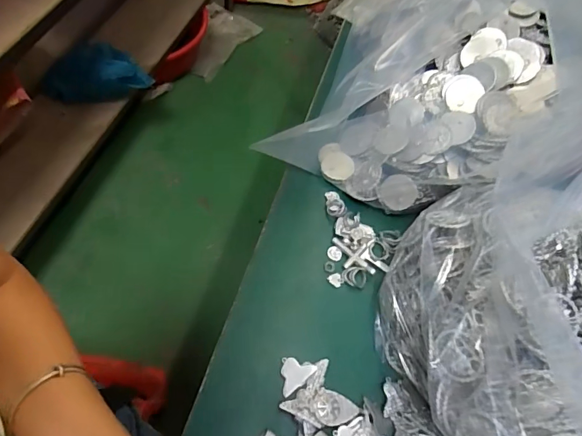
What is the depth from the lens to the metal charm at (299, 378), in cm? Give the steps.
Edges: (288, 357), (288, 398)
Actual span parallel to the image plane ~ 3.6 cm
Apparent span = 398 - 357 = 41 px
Focal length ~ 420 px
Distance = focal length * actual span / apparent span = 420 * 3.6 / 41 = 36.9 cm
